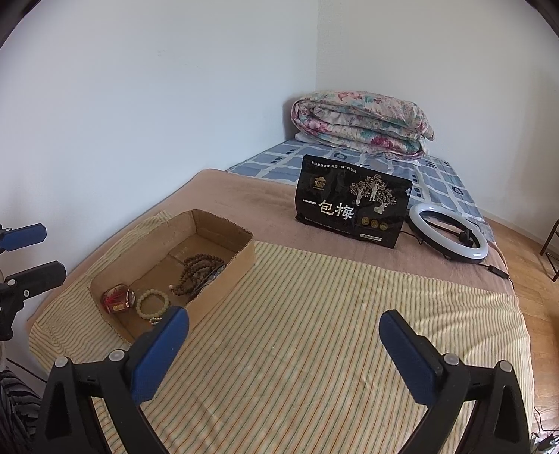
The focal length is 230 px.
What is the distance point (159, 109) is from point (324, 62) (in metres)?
1.317

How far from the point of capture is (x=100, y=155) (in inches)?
15.69

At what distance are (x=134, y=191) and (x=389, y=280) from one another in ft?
2.085

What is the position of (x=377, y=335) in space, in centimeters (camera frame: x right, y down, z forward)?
(14.1, 15.5, 28.4)

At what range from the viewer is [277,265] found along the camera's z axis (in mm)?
409

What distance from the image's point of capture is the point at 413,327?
286mm

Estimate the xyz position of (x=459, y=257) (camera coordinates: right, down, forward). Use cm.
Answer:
(40.5, 6.2, 39.5)

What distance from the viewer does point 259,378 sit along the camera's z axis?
239 millimetres

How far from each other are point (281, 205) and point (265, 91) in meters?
0.677

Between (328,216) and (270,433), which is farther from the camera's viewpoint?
(328,216)

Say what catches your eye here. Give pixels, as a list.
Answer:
- ring light (448, 235)

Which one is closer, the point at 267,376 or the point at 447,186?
the point at 267,376

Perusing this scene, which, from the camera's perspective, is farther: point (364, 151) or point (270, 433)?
point (364, 151)

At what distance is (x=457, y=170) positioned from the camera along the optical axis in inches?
49.28

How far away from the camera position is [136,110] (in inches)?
17.62

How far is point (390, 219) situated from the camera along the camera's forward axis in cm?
42.4

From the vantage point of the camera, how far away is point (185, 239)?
1.473 feet

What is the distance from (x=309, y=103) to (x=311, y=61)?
517 millimetres
